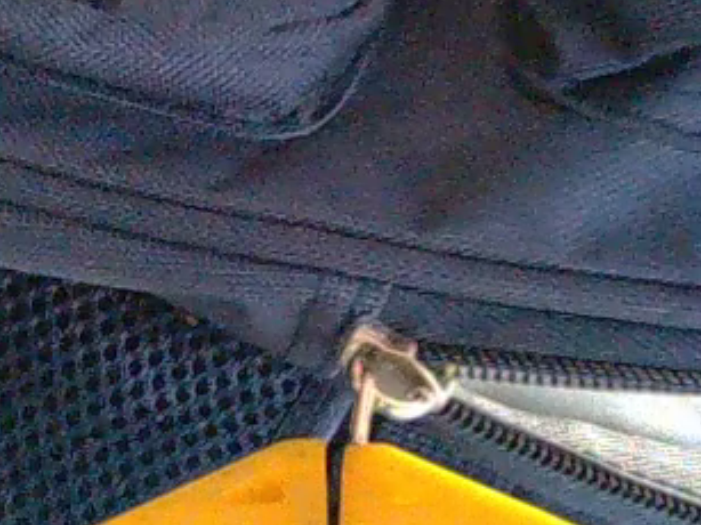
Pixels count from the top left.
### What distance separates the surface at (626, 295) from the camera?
It's about 146 millimeters away.

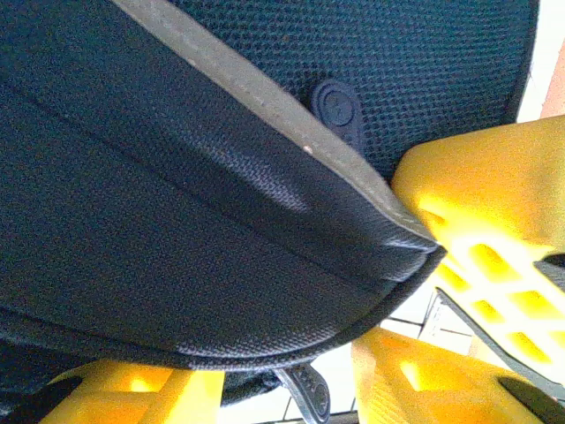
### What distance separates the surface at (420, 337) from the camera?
It's about 413 millimeters away.

